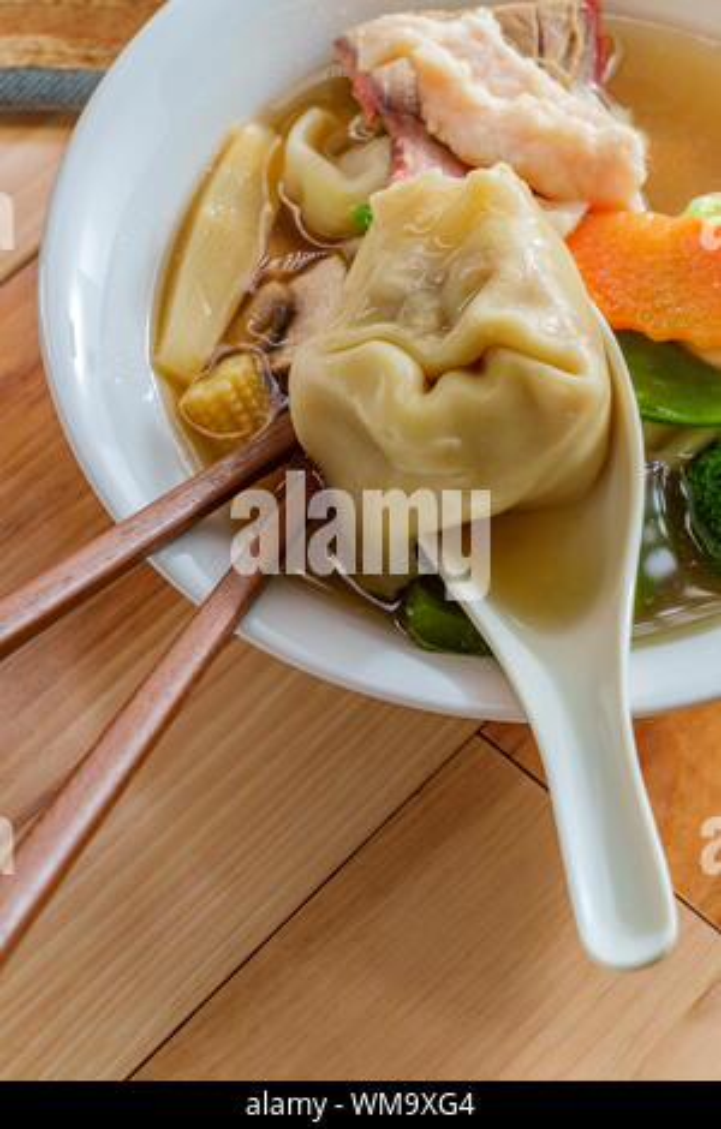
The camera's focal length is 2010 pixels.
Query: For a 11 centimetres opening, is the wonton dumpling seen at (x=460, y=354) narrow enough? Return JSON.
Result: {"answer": true}
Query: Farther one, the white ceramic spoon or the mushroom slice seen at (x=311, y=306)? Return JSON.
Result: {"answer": "mushroom slice"}
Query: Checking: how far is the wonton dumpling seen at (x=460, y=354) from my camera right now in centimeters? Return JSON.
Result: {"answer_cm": 30.2}
